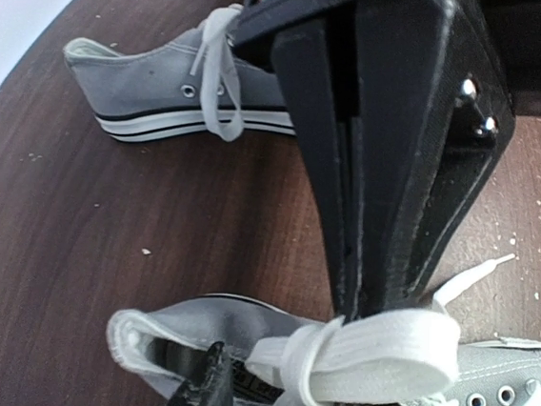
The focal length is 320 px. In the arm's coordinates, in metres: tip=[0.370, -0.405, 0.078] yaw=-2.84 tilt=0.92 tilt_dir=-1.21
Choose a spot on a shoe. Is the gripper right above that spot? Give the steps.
Shoe: at (183, 87)
Going straight down, the gripper lands at: (283, 358)
Gap right in the picture ≈ -0.059 m
Gap up in the picture ≈ 0.138 m
Picture right, in the arm's axes = (cos(yaw), sin(yaw)) = (cos(-2.84), sin(-2.84)) = (-0.955, -0.297)
Picture up, in the arm's axes = (-sin(yaw), cos(yaw)) = (0.297, -0.955)
Move = gap right · picture right + gap up · picture up = -0.059 · (-0.955, -0.297) + 0.138 · (0.297, -0.955) = (0.097, -0.114) m
Target = tip + move = (0.370, -0.405) + (0.097, -0.114) = (0.467, -0.519) m
Length of the move = √(0.097² + (-0.114)²) = 0.150 m
Lined up (within 0.02 m)? 0.150 ≥ 0.02, so no
